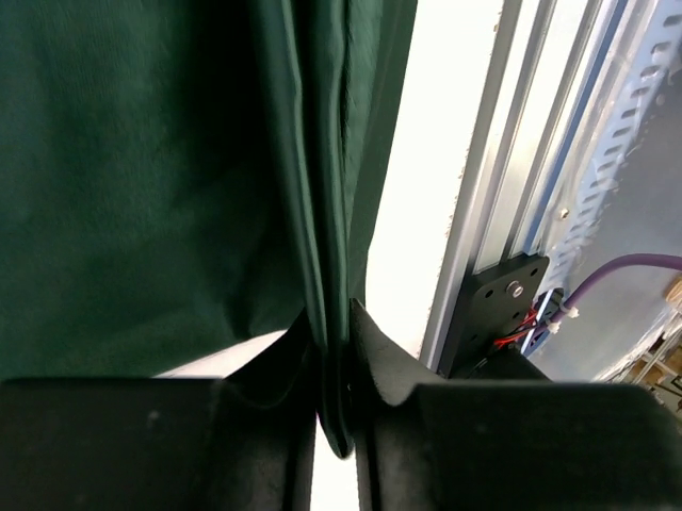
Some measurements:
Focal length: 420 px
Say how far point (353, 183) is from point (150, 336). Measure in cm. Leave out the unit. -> 8.8
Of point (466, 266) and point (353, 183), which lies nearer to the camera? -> point (353, 183)
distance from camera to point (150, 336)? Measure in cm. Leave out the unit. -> 14.2
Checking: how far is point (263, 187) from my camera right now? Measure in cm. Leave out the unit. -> 13.6
